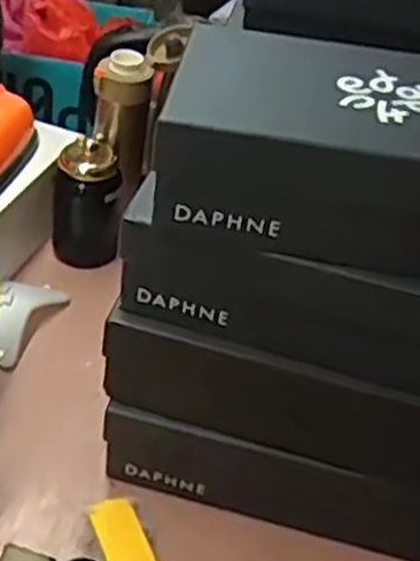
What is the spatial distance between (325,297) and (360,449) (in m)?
0.149

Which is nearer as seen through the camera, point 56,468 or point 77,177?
point 56,468

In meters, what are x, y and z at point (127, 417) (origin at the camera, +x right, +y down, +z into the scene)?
(-0.070, 0.115, 0.718)

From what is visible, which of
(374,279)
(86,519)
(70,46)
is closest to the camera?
(374,279)

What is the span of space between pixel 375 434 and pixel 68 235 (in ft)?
1.534

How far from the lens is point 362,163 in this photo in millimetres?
537

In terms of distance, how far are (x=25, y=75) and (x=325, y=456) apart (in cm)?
65.3

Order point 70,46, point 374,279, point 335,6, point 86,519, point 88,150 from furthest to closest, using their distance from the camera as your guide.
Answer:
point 70,46
point 88,150
point 335,6
point 86,519
point 374,279

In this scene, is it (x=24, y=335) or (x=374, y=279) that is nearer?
(x=374, y=279)

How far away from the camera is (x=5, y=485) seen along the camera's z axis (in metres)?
0.749

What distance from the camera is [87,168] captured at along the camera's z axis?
2.953 ft

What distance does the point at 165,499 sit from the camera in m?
0.748

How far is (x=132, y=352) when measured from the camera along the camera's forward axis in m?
0.674

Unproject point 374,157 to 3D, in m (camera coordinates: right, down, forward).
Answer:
(0.104, -0.078, 0.535)

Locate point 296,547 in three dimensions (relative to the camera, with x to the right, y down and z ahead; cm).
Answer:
(7.2, 22.6, 74.3)

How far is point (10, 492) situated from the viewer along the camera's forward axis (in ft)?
2.436

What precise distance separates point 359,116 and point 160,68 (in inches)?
15.87

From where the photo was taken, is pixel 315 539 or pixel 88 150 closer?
pixel 315 539

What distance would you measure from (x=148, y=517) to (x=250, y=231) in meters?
0.279

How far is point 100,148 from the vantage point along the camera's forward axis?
900 millimetres

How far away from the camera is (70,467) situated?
801 mm

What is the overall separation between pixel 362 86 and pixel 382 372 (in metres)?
0.207

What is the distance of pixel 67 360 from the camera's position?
854 mm
